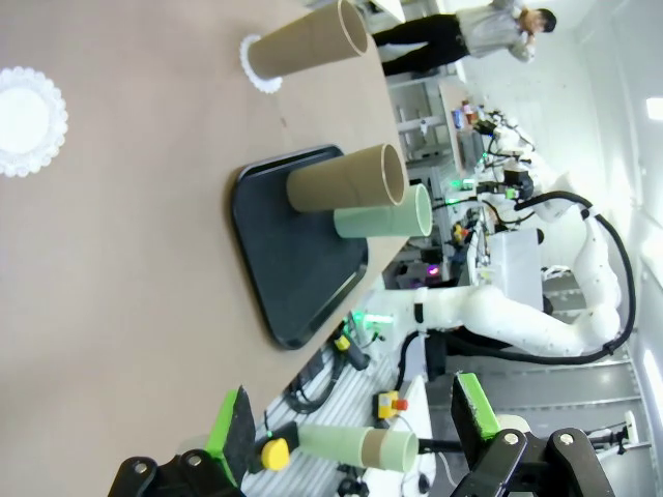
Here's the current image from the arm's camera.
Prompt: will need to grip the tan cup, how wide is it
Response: 2.8 inches

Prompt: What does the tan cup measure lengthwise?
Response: 6.8 inches

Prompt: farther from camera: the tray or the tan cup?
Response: the tray

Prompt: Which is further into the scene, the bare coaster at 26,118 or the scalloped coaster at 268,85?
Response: the scalloped coaster

